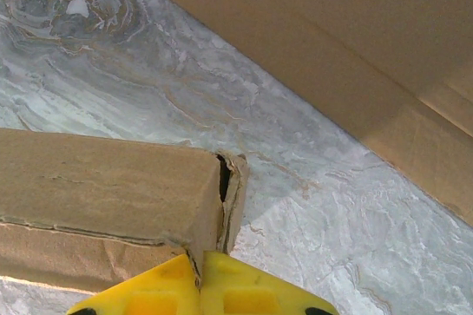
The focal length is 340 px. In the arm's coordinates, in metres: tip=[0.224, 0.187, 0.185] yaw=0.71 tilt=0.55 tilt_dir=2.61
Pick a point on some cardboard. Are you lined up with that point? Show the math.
Cardboard: pixel (360, 21)
Spot straight below the gripper: (242, 206)
Offset right in the picture ≈ 0.090 m
Offset up in the picture ≈ 0.136 m
Picture right, in the arm's axes = (cos(yaw), sin(yaw)) = (cos(0.71), sin(0.71)) = (0.758, 0.652)
Picture up, in the arm's axes = (-sin(yaw), cos(yaw)) = (-0.652, 0.758)
Move = offset right × picture right + offset up × picture up = 0.090 × (0.758, 0.652) + 0.136 × (-0.652, 0.758) = (-0.020, 0.162) m
Target = tip + move = (0.224, 0.187) + (-0.020, 0.162) = (0.204, 0.349) m
Distance to move = √((-0.020)² + 0.162²) = 0.163 m
Lined up (within 0.02 m)? 0.163 ≥ 0.02, so no
